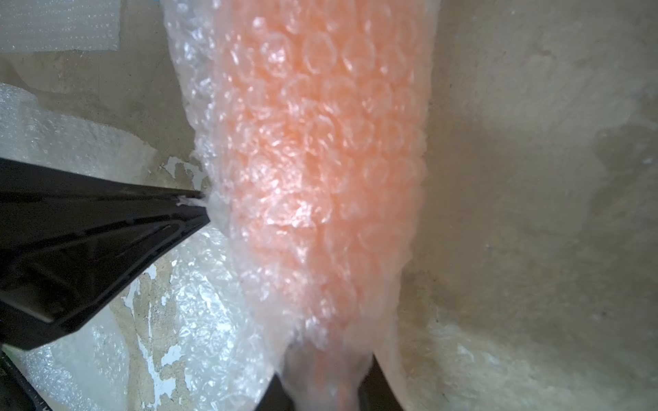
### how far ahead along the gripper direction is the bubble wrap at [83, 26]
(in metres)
0.231 m

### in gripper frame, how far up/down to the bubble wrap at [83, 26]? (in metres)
up: 0.136 m

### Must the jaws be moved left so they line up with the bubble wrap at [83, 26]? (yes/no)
yes

